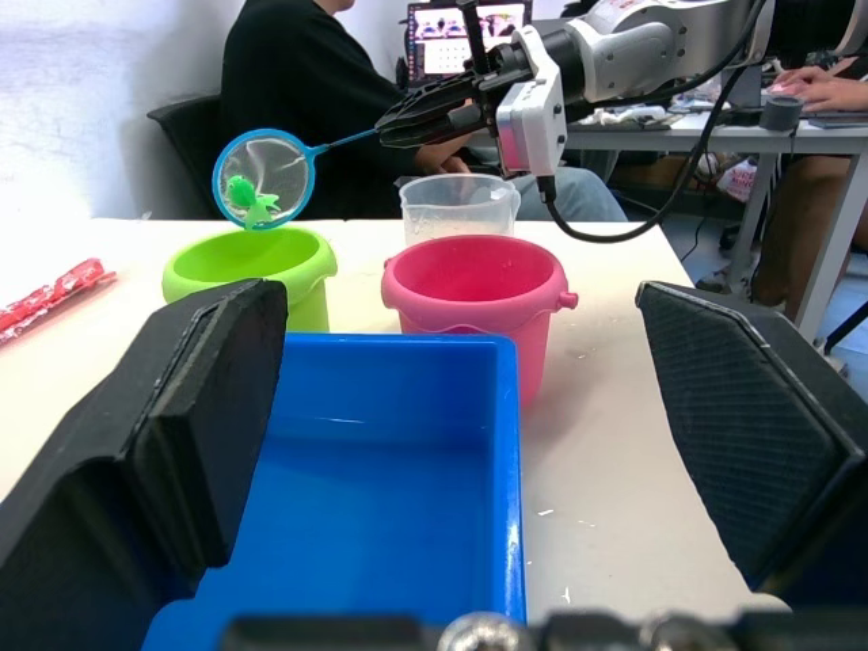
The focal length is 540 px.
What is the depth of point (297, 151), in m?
0.36
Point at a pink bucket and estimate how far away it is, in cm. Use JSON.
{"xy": [465, 284], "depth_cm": 36.6}
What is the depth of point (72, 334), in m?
0.48
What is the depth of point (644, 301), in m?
0.10
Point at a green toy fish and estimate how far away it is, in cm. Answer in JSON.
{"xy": [242, 193], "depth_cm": 37.2}
